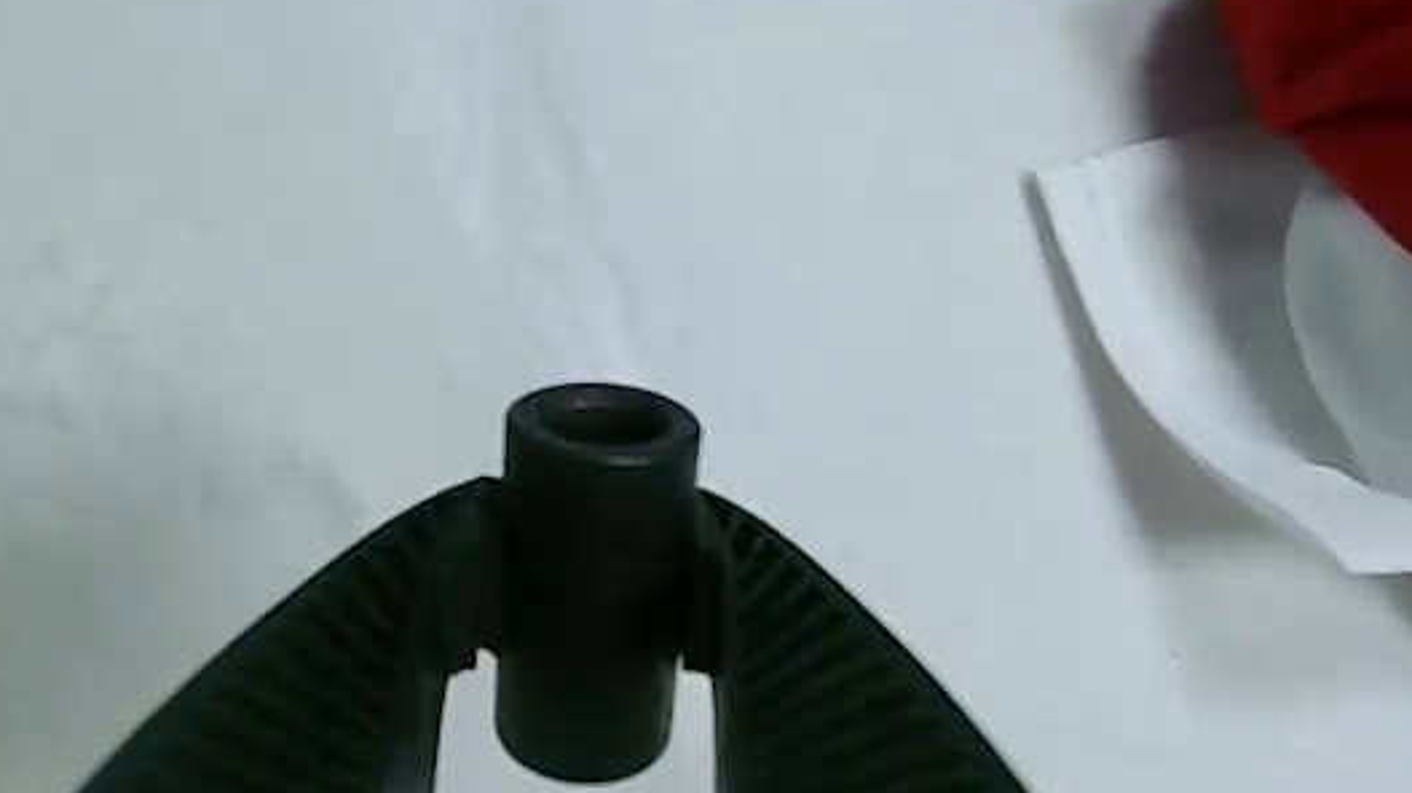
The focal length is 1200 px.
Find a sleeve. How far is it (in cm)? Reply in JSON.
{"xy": [601, 513], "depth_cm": 12.6}
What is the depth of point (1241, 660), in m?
0.255
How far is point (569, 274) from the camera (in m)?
0.270
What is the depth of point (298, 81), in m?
0.279
